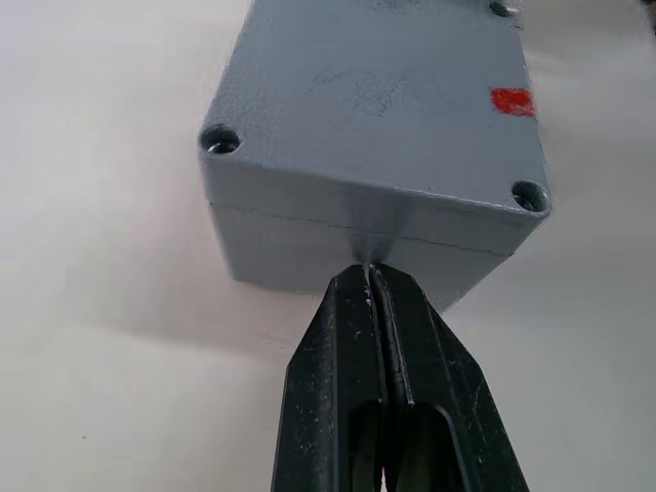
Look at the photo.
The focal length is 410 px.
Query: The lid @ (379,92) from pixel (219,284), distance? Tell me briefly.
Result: 73 mm or so.
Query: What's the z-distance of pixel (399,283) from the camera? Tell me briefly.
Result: 87 mm, roughly.
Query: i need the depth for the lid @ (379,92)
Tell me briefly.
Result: Maybe 87 mm.
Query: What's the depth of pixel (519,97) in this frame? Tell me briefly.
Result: About 95 mm.
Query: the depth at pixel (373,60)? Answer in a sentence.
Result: Its depth is about 92 mm.
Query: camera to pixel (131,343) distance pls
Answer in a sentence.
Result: It's about 113 mm away.
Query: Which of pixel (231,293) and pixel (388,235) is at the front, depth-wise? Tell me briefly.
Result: Pixel (388,235).
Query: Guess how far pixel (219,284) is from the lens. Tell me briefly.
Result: Around 124 mm.
